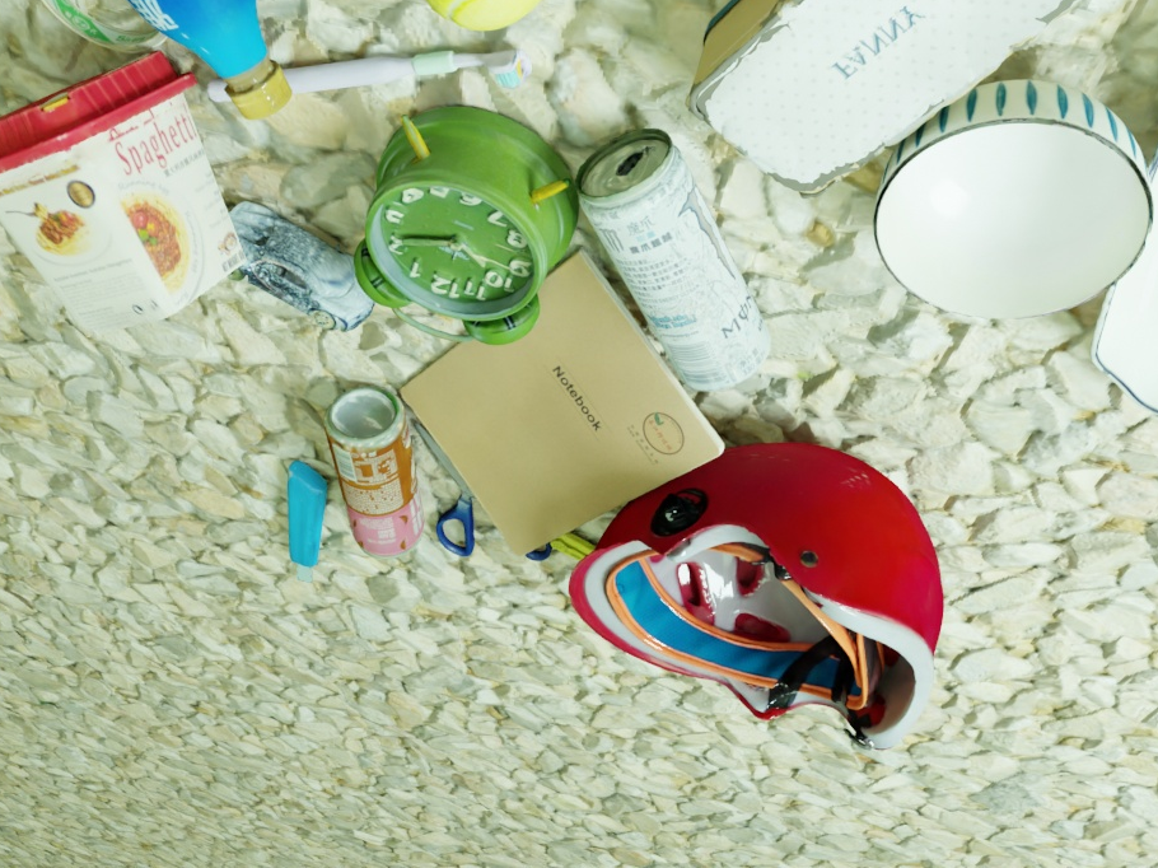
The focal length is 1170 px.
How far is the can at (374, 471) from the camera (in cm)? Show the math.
Edge pixels: (356, 387), (403, 553)
Actual span parallel to the image plane ~ 12.7 cm
Apparent span = sqrt((403 - 356)**2 + (553 - 387)**2) = 173 px
Depth = focal length * actual span / apparent span = 1170 * 12.7 / 173 = 85.9 cm
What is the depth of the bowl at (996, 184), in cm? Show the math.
Edge pixels: (876, 202), (1152, 202)
Actual span parallel to the image plane ~ 12.7 cm
Apparent span = 1152 - 876 = 276 px
Depth = focal length * actual span / apparent span = 1170 * 12.7 / 276 = 53.8 cm
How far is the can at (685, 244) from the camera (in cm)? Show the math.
Edge pixels: (610, 141), (736, 384)
Actual span parallel to the image plane ~ 14.8 cm
Apparent span = sqrt((736 - 610)**2 + (384 - 141)**2) = 274 px
Depth = focal length * actual span / apparent span = 1170 * 14.8 / 274 = 63.2 cm
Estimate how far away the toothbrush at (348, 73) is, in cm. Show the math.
Edge pixels: (211, 81), (530, 67)
Actual span parallel to the image plane ~ 16.8 cm
Apparent span = sqrt((530 - 211)**2 + (81 - 67)**2) = 319 px
Depth = focal length * actual span / apparent span = 1170 * 16.8 / 319 = 61.6 cm
